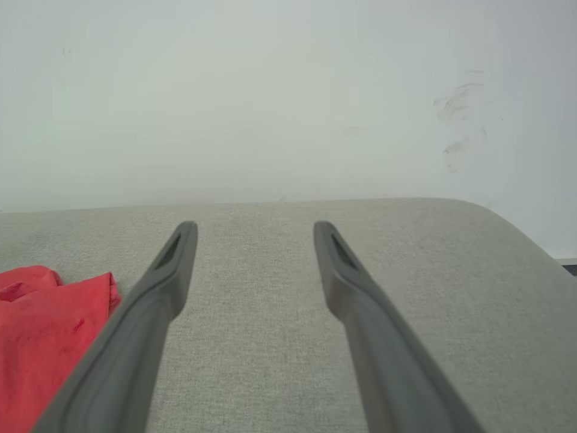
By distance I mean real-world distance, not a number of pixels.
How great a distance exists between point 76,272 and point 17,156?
50.6cm

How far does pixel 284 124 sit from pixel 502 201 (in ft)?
1.725

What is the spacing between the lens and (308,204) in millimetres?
485

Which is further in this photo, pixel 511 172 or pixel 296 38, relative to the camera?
pixel 511 172

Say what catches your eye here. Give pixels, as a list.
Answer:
- garment [0, 325]

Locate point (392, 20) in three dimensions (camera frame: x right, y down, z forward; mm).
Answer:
(178, -337, 515)

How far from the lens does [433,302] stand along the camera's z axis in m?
0.306

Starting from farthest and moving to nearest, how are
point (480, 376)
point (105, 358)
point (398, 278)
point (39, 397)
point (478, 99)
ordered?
point (478, 99) → point (398, 278) → point (480, 376) → point (39, 397) → point (105, 358)

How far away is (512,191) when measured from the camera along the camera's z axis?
69.8 cm

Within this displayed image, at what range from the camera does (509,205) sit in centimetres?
71.7

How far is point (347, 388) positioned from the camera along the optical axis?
22.9 cm

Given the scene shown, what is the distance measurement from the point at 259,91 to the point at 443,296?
0.456 m

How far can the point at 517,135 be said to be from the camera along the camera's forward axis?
2.069 feet

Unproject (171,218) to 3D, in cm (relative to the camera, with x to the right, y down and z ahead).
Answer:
(-18.3, 0.3, 44.0)

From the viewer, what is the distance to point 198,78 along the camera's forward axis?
53.9cm

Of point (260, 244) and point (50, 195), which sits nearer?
point (260, 244)

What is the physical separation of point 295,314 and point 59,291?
0.226 metres

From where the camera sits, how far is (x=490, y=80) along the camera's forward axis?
574 mm
